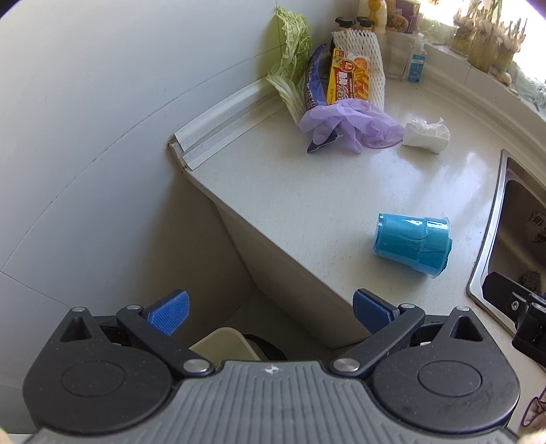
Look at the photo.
Give the depth of the spot at pixel (187, 69) relative to the camera. Reply in plain English.
Answer:
Along the camera's viewing axis, the spot at pixel (187, 69) is 27.4 cm out.
depth of the spot at pixel (405, 109)
Reply in plain English.
Answer:
From where the picture was taken, the spot at pixel (405, 109) is about 40.2 cm away.
Is the distance from the camera to the spot at pixel (253, 319) smaller than the distance from the camera to the spot at pixel (272, 178)? True or false?
Answer:
False
Estimate the distance from the camera to the spot at pixel (129, 246). Reply in plain English.
Answer:
The estimated depth of the spot at pixel (129, 246) from the camera is 38.0 cm.
How far is the spot at pixel (142, 194) from where the picture was taken? Reply in plain English.
Answer:
The spot at pixel (142, 194) lies at roughly 34.7 cm from the camera.
The spot at pixel (225, 118): more than 20 cm from the lens or not? True or false?
Answer:
True
Quick check: how far is the spot at pixel (225, 118) from the spot at pixel (272, 178)? Reply in plain English.
Answer:
Taking depth into account, the spot at pixel (225, 118) and the spot at pixel (272, 178) are 13.1 cm apart.
